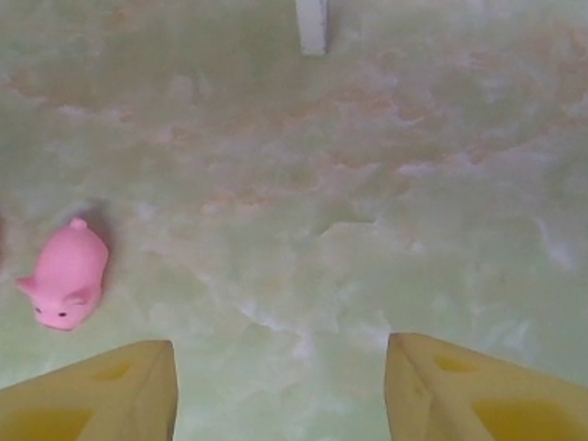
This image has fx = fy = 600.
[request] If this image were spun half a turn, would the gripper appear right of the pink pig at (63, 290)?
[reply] No
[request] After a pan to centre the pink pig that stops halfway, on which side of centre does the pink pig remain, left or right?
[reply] Left
